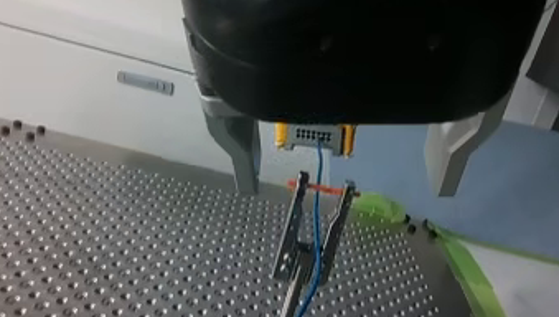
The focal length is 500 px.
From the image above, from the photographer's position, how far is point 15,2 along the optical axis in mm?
1265

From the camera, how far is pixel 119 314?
14.79 inches

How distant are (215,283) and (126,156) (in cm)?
28.2

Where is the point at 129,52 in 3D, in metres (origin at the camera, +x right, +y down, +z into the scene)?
(-0.324, -0.230, 1.112)

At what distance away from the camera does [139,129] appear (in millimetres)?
1146

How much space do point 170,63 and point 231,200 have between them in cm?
60.3

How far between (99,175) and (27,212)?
0.380ft

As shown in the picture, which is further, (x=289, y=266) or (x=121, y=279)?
(x=121, y=279)

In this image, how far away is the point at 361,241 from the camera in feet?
1.930

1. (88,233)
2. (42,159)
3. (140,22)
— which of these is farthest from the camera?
(140,22)

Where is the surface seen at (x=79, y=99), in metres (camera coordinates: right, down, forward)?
(-0.434, -0.127, 1.124)

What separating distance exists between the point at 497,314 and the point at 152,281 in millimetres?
346

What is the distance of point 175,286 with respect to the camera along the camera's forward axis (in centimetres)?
42.2

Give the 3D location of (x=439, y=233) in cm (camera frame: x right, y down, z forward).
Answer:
(21.6, 10.1, 66.5)

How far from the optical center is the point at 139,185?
1.908 ft

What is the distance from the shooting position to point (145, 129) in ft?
3.759

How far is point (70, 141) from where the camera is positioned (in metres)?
0.653

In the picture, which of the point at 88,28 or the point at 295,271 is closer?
the point at 295,271

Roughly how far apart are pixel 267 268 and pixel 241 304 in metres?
0.074

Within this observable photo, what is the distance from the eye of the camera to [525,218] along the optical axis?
81.3 centimetres

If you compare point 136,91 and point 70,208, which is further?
point 136,91

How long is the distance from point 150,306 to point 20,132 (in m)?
0.362

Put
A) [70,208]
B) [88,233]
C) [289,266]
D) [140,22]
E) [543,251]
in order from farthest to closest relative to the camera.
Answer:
[140,22]
[543,251]
[70,208]
[88,233]
[289,266]
